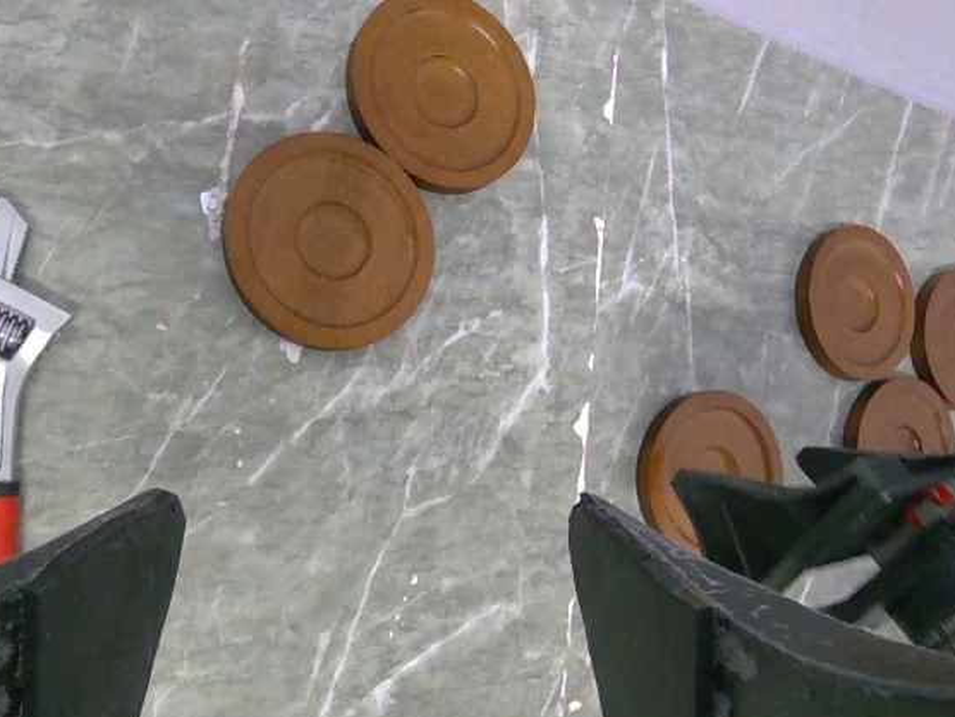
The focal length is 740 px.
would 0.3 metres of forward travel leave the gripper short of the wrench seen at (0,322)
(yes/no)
No

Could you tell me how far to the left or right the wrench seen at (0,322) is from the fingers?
Left 0.165 metres

